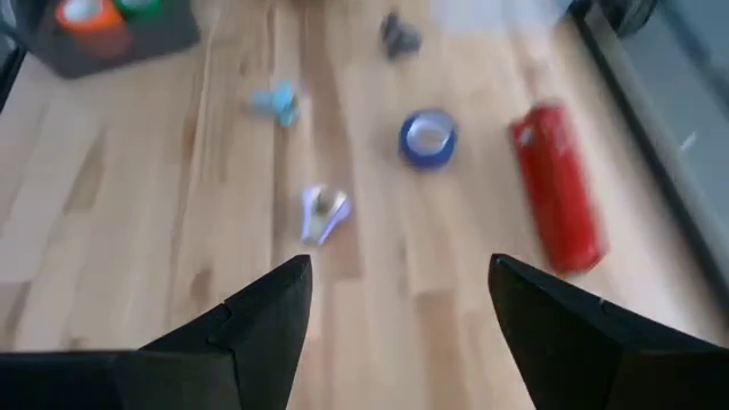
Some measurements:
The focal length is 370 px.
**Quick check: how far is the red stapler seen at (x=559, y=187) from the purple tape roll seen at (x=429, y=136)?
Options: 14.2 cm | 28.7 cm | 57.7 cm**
14.2 cm

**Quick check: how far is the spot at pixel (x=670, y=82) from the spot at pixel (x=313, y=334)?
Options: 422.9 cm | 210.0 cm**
210.0 cm

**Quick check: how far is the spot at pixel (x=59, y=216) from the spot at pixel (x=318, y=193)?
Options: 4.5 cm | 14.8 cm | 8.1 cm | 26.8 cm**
26.8 cm

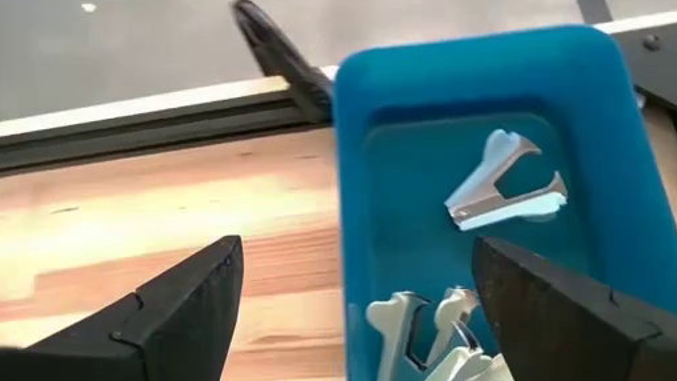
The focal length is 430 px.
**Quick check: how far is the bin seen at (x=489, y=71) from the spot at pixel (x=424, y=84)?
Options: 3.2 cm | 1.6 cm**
3.2 cm

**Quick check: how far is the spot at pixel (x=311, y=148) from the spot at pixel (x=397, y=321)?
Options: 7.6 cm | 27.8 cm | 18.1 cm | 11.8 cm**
11.8 cm

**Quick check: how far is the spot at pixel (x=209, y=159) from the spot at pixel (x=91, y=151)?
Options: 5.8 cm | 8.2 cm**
8.2 cm

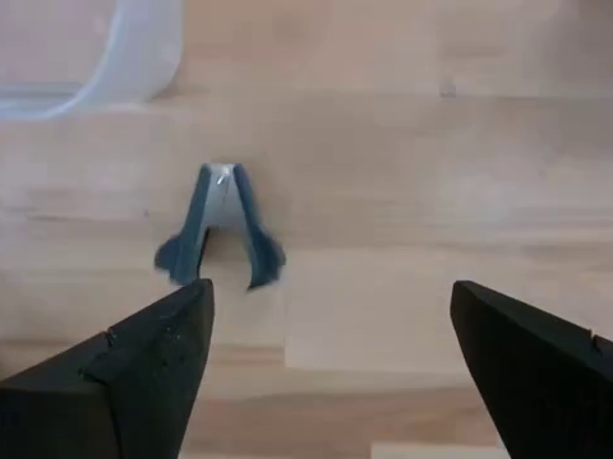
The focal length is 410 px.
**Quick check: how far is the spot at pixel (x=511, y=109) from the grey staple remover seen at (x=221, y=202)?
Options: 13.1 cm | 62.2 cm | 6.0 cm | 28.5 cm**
13.1 cm

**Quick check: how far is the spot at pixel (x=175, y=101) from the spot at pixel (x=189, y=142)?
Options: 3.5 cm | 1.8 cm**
1.8 cm

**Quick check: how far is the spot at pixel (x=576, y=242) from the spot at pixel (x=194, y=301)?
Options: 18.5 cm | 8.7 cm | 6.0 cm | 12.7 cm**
18.5 cm

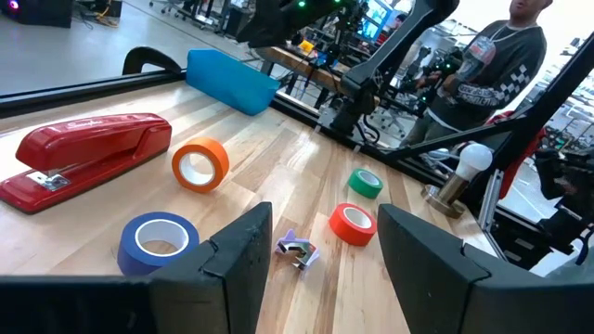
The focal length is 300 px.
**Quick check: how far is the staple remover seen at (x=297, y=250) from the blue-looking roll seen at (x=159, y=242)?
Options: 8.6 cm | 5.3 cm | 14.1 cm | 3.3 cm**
14.1 cm

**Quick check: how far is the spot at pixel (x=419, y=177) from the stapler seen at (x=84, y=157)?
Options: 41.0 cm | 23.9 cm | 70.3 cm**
70.3 cm

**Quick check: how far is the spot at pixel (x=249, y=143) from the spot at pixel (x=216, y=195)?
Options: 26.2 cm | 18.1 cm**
18.1 cm

